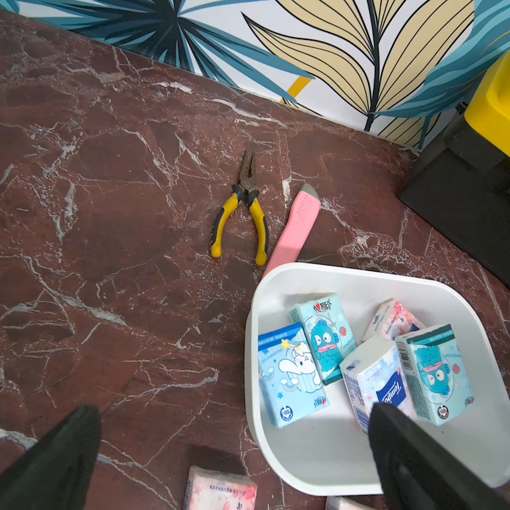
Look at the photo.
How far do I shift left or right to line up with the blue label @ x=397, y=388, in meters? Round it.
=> 0.15 m to the right
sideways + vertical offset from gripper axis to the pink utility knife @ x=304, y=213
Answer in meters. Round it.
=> 0.09 m to the right / 0.03 m down
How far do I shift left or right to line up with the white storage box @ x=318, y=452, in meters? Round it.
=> 0.08 m to the right
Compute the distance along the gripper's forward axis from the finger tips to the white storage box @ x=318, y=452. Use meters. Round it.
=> 0.09 m
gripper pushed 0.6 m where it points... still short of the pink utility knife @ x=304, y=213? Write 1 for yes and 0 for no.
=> 0
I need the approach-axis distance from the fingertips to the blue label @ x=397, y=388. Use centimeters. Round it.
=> 12 cm
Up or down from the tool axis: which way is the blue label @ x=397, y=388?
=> down
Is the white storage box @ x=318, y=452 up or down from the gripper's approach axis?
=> down
